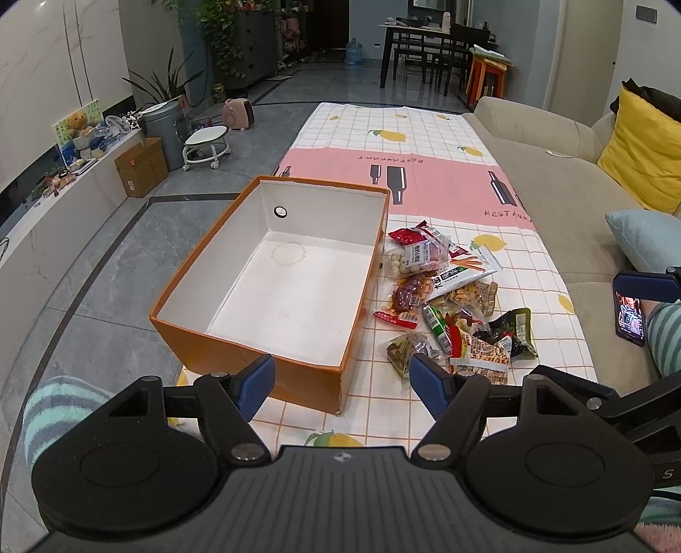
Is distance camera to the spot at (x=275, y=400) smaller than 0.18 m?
Nope
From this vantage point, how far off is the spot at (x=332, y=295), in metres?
About 0.449 m
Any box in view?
Yep
